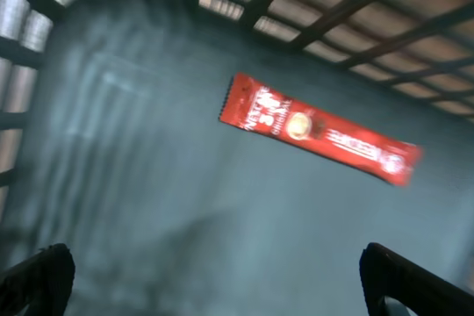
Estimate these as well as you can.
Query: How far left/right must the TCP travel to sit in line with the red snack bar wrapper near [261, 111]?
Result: Right 2.9 cm.
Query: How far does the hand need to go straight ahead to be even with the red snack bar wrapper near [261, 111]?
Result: About 11.9 cm.
